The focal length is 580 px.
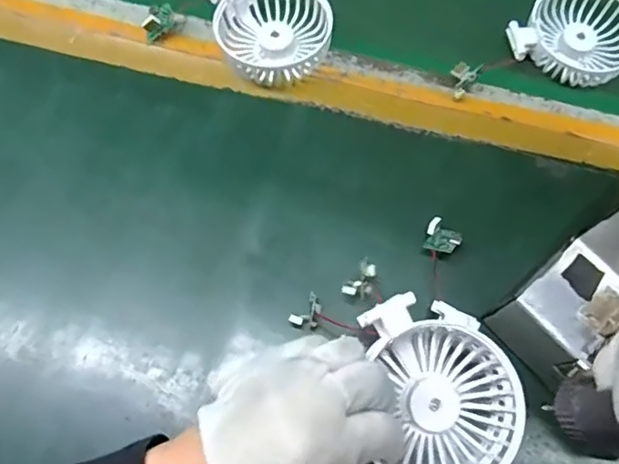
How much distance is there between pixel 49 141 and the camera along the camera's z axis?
45.0 cm

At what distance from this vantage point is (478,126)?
440mm

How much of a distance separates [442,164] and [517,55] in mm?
108

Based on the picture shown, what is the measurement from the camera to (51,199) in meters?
0.436

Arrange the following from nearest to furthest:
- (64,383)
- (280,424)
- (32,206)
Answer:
(280,424), (64,383), (32,206)

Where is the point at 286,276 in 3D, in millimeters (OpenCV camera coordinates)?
(-16, 31, 416)

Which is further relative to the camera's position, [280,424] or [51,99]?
[51,99]

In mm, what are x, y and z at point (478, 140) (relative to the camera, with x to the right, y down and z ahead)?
(130, -70, 438)

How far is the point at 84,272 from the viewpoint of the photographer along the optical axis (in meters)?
0.417

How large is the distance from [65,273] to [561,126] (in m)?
0.383

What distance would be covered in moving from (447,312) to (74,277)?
259mm

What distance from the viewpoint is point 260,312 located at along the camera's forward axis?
15.94 inches

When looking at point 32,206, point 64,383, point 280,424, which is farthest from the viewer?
point 32,206

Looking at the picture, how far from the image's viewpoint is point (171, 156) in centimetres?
44.9

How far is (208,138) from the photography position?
1.481 feet

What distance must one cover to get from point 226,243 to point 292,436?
191 mm

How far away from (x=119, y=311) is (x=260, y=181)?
137 mm

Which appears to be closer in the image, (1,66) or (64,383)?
(64,383)

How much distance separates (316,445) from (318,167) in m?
0.232

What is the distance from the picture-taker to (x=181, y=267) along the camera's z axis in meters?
0.421

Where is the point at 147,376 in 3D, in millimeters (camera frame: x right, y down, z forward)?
(-107, 95, 391)

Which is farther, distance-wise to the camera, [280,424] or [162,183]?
[162,183]

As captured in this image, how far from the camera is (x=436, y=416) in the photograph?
1.066 ft
